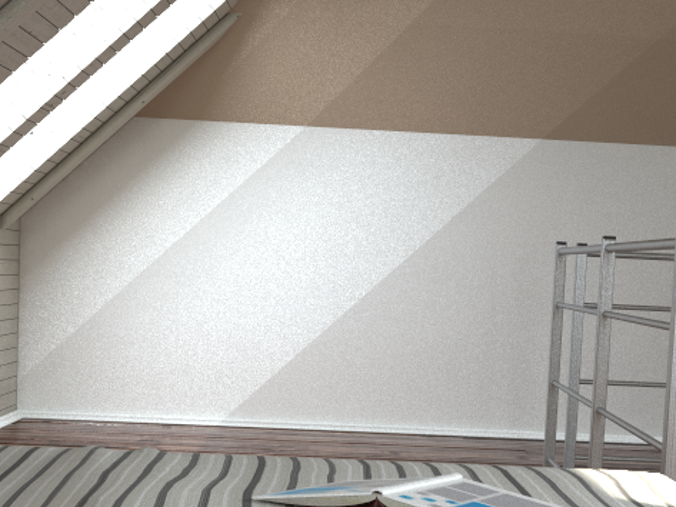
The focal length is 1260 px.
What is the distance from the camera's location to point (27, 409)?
5442mm

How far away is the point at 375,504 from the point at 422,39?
13.4 feet

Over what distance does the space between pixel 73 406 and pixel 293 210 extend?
1263 mm

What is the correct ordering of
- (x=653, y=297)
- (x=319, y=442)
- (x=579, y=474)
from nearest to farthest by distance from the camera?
1. (x=579, y=474)
2. (x=319, y=442)
3. (x=653, y=297)

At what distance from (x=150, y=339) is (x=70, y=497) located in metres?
4.19

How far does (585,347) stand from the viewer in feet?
17.7

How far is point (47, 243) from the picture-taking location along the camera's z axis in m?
5.45

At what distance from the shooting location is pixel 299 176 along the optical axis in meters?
5.43

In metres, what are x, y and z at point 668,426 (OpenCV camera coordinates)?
(0.65, 0.34, 2.43)

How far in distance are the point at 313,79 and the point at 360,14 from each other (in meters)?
0.35

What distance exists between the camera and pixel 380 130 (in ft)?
17.8

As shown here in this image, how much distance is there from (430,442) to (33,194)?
6.18 feet

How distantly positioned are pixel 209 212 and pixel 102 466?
400 cm

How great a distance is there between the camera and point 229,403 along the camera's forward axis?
5.43 m

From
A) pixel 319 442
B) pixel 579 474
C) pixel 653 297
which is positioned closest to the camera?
pixel 579 474

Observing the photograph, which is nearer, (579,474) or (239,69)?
(579,474)

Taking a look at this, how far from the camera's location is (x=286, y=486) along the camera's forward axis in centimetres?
143

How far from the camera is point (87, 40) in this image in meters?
4.32

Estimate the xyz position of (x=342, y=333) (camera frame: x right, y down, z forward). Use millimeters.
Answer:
(20, 347, 5419)

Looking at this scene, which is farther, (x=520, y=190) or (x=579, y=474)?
(x=520, y=190)

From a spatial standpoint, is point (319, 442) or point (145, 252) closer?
point (319, 442)

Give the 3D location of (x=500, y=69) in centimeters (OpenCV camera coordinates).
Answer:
(67, -75, 523)

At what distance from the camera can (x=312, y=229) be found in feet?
17.8
